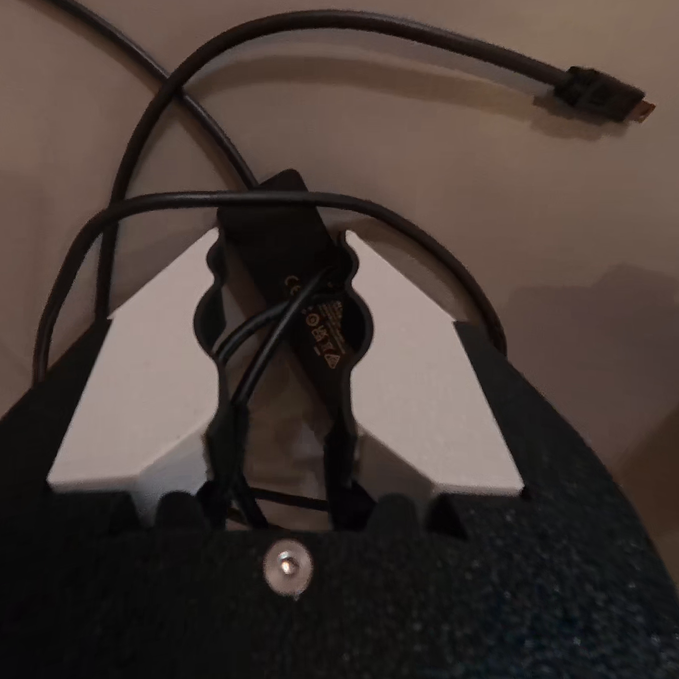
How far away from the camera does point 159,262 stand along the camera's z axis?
151mm

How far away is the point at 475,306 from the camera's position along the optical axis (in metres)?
0.174

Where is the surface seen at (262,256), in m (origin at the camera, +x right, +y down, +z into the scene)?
(-0.028, -0.031, 0.143)

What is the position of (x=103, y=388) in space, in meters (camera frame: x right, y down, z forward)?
(-0.044, 0.008, 0.074)

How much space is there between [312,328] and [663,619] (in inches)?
4.33

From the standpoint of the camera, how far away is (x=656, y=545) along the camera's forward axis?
244mm

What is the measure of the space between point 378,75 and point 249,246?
0.072 m

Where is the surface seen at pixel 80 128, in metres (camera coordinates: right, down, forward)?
(-0.090, -0.074, 0.125)

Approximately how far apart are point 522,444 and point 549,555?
0.017 meters

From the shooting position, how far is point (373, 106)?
0.135 m

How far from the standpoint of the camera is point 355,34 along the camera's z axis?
0.406ft

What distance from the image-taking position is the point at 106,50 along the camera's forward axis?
0.378 ft

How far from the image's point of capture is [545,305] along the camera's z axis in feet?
0.582

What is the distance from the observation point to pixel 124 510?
0.062 metres

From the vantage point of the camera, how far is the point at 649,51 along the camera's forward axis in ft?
0.452

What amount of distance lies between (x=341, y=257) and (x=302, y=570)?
0.087 metres
